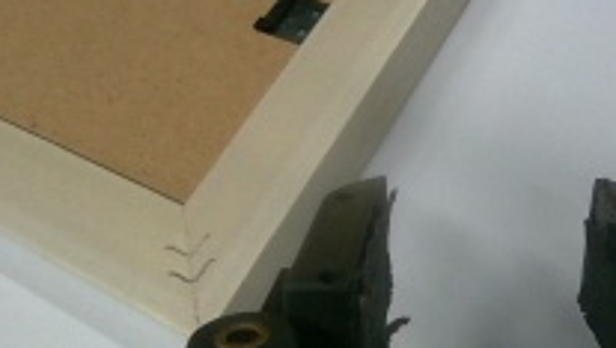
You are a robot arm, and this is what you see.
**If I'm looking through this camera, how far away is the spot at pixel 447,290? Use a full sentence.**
Looking through the camera, the spot at pixel 447,290 is about 0.136 m away.

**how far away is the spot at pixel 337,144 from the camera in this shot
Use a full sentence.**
The estimated depth of the spot at pixel 337,144 from the camera is 0.144 m.

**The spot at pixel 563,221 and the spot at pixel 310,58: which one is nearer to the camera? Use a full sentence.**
In the depth comparison of the spot at pixel 563,221 and the spot at pixel 310,58, the closer one is the spot at pixel 563,221.

